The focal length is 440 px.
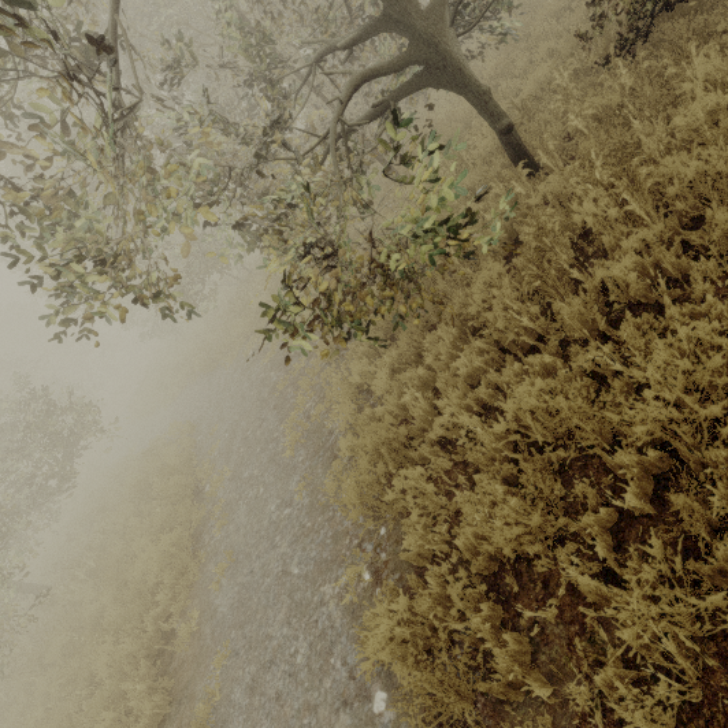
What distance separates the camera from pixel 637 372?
9.32 feet

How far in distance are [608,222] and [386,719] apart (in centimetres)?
467

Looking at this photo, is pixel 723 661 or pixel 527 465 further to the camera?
pixel 527 465

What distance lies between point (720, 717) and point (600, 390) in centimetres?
212

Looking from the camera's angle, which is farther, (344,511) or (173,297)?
(344,511)

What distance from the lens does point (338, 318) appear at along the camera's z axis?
4397 mm

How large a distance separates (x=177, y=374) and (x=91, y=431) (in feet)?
22.2

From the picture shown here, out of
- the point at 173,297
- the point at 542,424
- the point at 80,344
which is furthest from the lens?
the point at 80,344

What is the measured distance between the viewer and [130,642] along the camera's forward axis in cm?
717

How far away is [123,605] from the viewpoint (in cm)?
841

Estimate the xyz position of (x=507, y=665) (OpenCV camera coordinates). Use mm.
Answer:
(905, 1891, 2794)

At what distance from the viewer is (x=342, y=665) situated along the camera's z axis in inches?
165

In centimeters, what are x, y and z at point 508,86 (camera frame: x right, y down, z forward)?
(289, -555, 839)

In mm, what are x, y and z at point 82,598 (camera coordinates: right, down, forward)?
(-6574, 5479, 10887)

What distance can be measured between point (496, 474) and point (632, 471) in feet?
3.58

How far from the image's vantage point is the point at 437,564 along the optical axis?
3.96 meters

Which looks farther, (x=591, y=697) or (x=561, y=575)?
(x=561, y=575)

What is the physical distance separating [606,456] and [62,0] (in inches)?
165

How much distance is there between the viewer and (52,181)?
355cm

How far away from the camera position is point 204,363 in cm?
1662

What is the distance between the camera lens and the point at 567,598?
2.97 m

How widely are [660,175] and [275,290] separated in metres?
11.4

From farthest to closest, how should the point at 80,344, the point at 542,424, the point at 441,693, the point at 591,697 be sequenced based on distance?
the point at 80,344
the point at 542,424
the point at 441,693
the point at 591,697
